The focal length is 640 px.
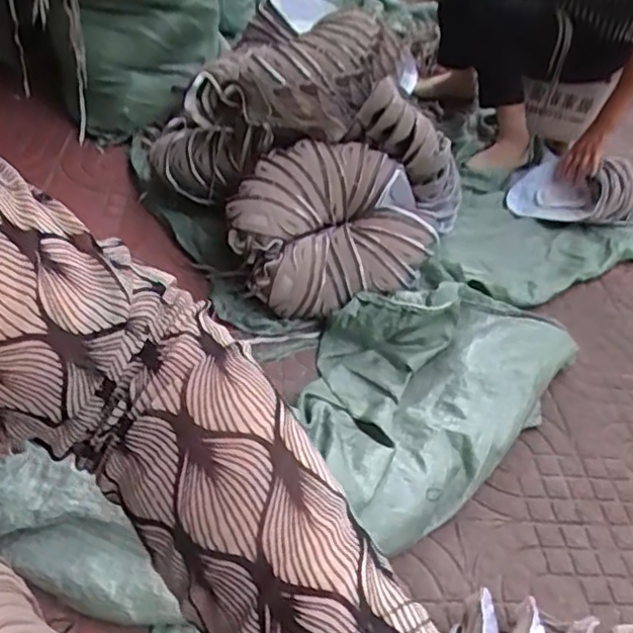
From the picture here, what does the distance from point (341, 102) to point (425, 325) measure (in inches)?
19.12

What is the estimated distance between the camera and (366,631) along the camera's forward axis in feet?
0.614

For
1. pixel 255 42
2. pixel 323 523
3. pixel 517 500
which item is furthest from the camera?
pixel 255 42

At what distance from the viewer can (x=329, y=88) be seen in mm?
1255

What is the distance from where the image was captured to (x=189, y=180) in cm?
135.6

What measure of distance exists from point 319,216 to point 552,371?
504 millimetres

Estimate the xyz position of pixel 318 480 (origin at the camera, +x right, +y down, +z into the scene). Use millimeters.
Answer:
(1, 56, 221)

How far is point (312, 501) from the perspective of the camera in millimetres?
216

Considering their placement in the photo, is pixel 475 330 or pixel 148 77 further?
pixel 148 77

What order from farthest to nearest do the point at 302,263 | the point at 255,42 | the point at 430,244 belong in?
the point at 255,42 > the point at 430,244 > the point at 302,263

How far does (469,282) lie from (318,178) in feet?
1.216

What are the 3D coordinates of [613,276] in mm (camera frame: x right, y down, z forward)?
(683, -92, 1480)

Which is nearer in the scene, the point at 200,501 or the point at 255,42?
the point at 200,501

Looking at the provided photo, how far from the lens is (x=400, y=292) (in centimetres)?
117.2

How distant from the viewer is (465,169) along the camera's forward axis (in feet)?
5.921

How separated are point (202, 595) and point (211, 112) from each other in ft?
4.043

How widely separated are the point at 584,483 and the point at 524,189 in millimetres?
820

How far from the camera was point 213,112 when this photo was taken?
51.87 inches

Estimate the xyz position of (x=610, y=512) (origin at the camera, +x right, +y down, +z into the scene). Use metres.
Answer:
(0.466, 0.310, 1.021)

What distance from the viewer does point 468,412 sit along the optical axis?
3.481 feet

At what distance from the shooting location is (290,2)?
1604mm

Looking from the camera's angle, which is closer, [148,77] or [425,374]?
[425,374]

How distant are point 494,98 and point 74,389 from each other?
2.279 meters
